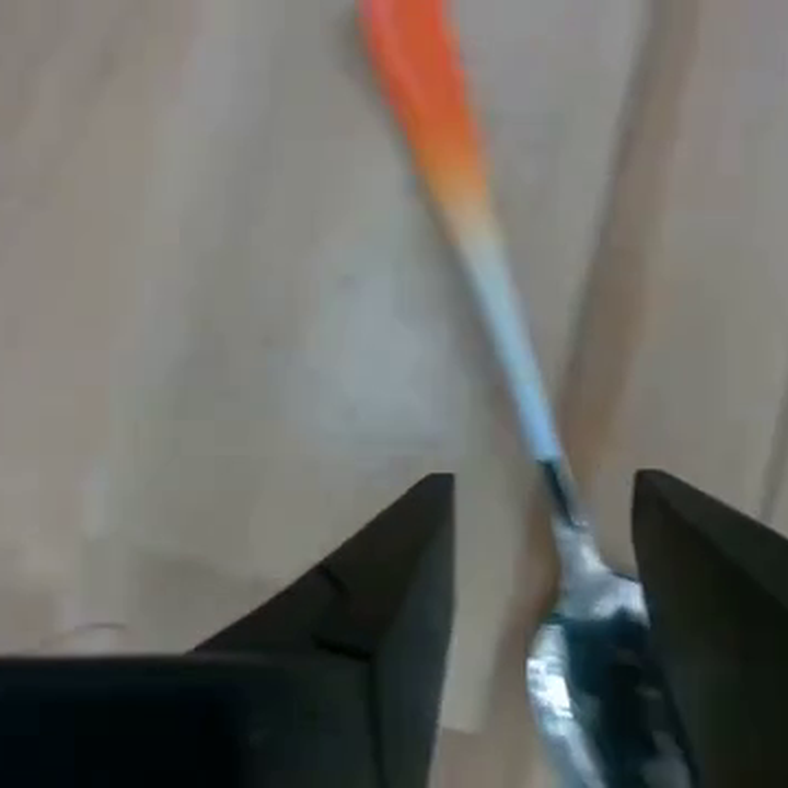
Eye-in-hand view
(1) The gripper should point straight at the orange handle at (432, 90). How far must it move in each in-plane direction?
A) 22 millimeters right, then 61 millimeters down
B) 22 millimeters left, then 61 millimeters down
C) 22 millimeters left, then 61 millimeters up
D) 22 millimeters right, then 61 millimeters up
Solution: C)
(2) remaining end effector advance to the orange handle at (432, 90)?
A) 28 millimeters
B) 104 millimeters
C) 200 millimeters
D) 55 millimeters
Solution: D)
